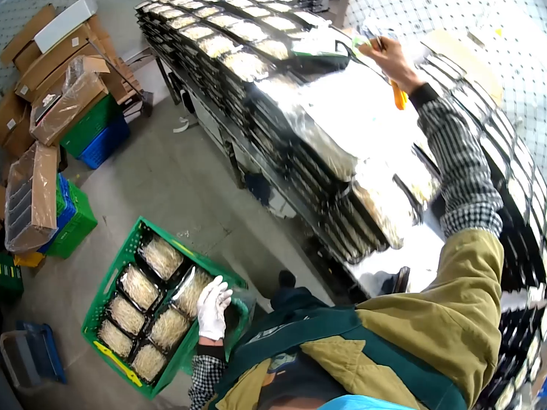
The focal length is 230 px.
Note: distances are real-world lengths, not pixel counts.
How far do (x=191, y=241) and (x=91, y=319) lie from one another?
37.10 inches

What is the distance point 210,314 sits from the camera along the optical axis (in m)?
0.431

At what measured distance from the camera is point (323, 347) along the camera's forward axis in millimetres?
225

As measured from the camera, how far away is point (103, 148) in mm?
1611

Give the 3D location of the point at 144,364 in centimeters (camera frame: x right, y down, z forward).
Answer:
(-49.9, 61.3, 61.2)

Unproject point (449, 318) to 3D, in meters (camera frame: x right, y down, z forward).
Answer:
(0.172, 0.111, 0.152)

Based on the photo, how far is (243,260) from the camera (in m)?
1.475

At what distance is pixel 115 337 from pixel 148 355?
15.9 centimetres

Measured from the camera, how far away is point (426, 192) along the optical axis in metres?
0.456

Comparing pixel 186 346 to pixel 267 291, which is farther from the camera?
pixel 267 291

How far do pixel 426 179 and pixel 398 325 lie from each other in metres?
0.405

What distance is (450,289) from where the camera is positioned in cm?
19.2

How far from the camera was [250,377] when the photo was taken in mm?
218

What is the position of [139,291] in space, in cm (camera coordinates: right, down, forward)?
(-50.7, 32.8, 70.9)

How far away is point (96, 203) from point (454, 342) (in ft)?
7.774

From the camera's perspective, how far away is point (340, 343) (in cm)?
21.8

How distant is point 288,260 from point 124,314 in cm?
103.2

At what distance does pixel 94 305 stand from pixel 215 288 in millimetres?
615

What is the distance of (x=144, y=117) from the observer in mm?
1886
